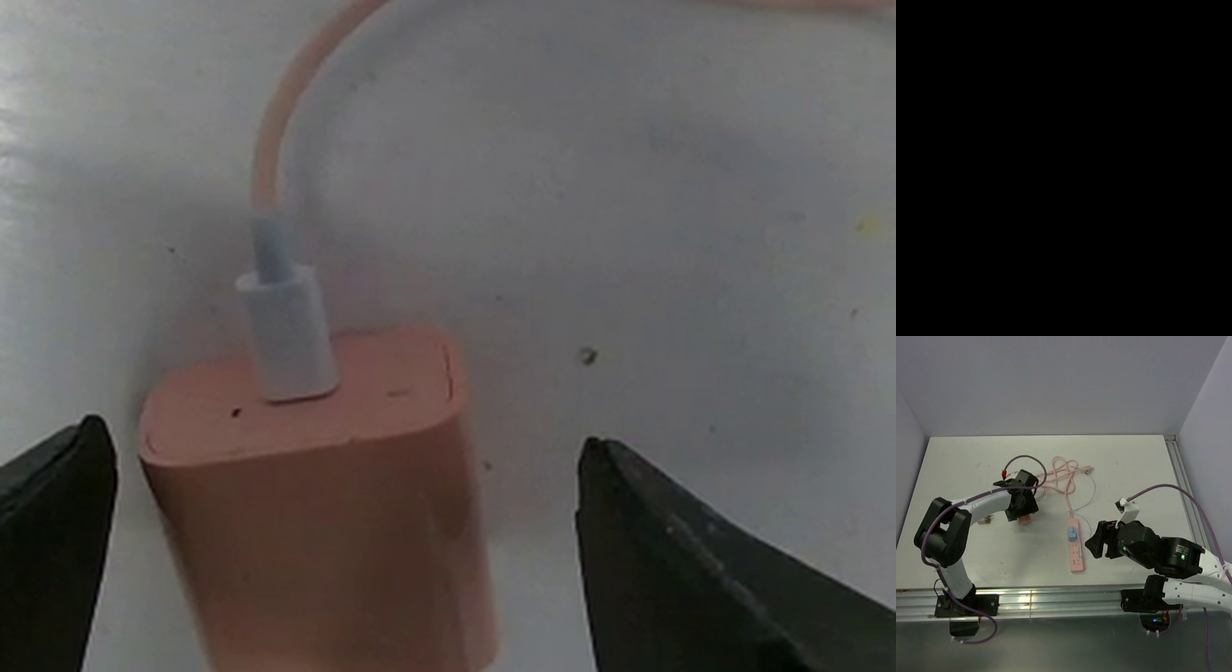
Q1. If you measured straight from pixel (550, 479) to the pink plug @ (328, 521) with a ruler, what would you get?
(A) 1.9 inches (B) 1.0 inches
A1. A

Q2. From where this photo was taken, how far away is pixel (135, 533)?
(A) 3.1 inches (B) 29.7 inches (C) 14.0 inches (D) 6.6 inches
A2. D

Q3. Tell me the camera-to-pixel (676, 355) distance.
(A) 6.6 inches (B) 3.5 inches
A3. A

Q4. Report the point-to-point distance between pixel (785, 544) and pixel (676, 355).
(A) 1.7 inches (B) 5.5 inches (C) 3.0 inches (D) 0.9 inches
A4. A

